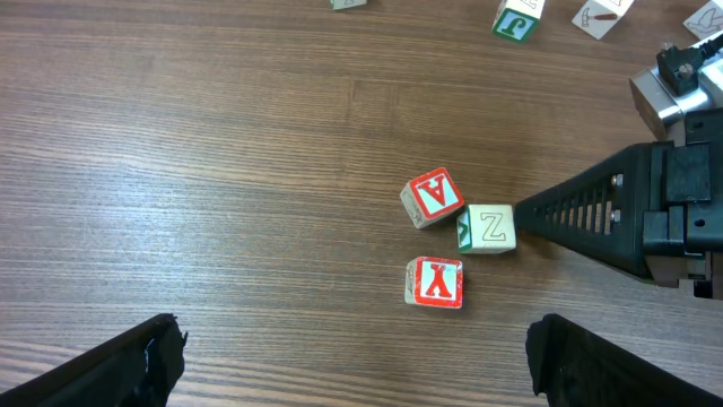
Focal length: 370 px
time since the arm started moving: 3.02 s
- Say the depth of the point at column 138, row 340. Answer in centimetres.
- 7.8 cm.
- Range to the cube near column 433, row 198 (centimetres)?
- 24.3 cm.
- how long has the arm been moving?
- 3.02 s
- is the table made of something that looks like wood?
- yes, the surface has a brown wood grain.
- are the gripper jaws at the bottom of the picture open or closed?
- wide open
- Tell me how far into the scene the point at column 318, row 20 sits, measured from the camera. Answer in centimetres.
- 31.2 cm.
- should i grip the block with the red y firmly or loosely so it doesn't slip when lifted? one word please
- firmly
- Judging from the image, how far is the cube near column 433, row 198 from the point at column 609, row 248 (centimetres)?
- 10.2 cm.
